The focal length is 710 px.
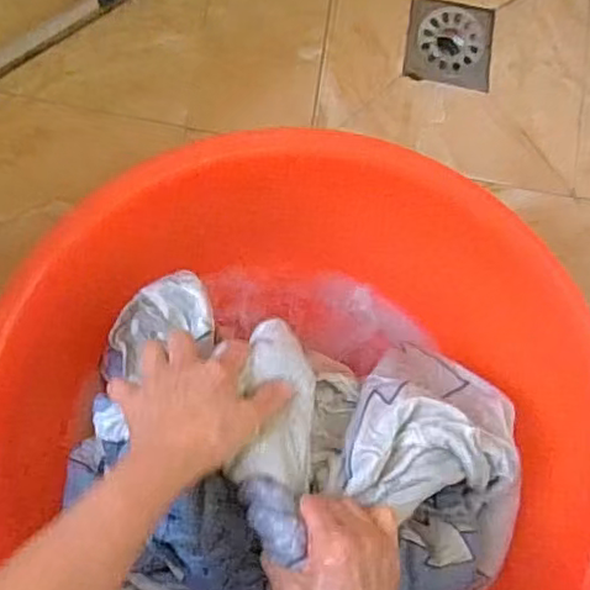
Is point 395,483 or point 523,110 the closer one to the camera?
point 395,483

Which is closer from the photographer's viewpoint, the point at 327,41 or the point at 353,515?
the point at 353,515

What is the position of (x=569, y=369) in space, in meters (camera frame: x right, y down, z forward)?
(0.236, 0.065, 0.622)

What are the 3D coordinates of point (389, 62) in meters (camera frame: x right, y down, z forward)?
(0.105, -0.260, 0.817)

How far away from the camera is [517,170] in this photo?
81.9cm

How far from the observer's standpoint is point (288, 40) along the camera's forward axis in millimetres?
798

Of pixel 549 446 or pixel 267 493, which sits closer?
pixel 267 493

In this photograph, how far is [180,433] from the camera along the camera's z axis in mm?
421

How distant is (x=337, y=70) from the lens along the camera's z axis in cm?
80.2

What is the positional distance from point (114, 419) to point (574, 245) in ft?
1.807

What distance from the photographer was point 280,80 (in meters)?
0.788

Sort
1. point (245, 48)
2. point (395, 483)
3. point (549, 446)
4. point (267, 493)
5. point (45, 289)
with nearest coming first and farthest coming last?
1. point (267, 493)
2. point (395, 483)
3. point (45, 289)
4. point (549, 446)
5. point (245, 48)

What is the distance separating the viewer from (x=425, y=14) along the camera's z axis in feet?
2.756

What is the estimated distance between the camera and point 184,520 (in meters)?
0.480

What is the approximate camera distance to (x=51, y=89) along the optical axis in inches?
29.44

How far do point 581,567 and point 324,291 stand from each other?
344mm

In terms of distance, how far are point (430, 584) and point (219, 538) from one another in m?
0.186

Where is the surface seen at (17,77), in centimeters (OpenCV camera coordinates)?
(-29.0, -22.7, 74.6)

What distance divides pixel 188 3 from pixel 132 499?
0.590m

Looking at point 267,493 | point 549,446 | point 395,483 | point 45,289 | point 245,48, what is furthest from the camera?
point 245,48

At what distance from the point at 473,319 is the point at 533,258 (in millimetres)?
85

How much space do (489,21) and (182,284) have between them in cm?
51.8

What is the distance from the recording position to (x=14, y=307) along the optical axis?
0.553 meters
